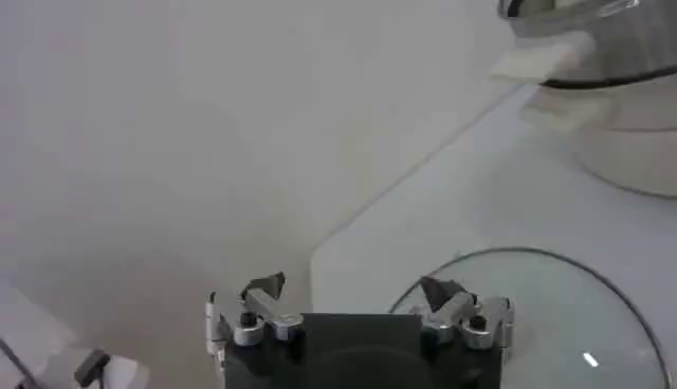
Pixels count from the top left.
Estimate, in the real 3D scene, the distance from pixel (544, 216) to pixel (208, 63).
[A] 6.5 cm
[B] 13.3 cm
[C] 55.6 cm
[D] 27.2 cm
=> C
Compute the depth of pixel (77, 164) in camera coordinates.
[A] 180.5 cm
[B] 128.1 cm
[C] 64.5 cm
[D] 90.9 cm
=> C
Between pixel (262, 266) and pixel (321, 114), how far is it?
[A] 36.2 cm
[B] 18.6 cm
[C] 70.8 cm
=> A
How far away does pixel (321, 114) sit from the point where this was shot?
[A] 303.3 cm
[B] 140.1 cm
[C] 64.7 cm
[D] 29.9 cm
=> C
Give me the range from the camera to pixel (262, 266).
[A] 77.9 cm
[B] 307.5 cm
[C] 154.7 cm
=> A
